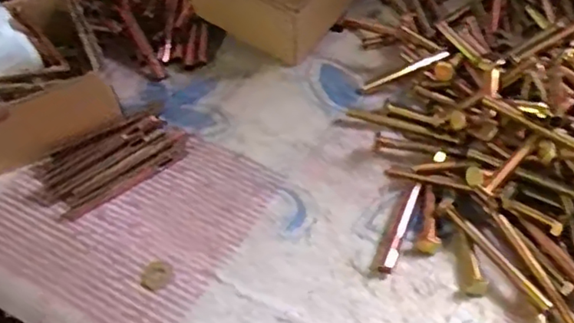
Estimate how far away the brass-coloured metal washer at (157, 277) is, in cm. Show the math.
Endpoints: (140, 275), (174, 275)
Actual size: about 2.4 cm
Size in the image = 174 - 140 = 34 px
Focal length: about 600 px
Distance = focal length * actual size / size in the image = 600 * 2.4 / 34 = 42.4 cm
